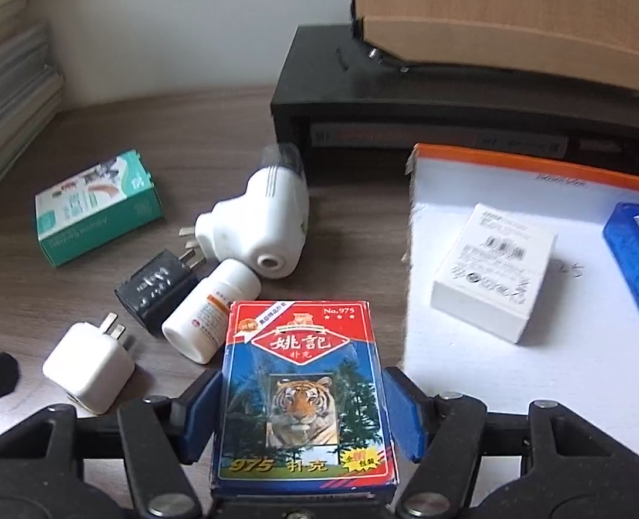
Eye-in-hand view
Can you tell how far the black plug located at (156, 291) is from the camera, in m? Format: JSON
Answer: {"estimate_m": 0.25}
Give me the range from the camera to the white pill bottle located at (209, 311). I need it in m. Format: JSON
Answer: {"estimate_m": 0.23}
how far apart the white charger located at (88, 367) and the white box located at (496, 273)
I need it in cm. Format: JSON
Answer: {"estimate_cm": 23}
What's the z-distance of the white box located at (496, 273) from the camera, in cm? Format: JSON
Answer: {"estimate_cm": 24}
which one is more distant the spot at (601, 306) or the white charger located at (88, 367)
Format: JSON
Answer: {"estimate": "spot at (601, 306)"}
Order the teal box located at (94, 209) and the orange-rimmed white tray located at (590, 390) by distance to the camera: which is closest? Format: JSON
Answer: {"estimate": "orange-rimmed white tray"}
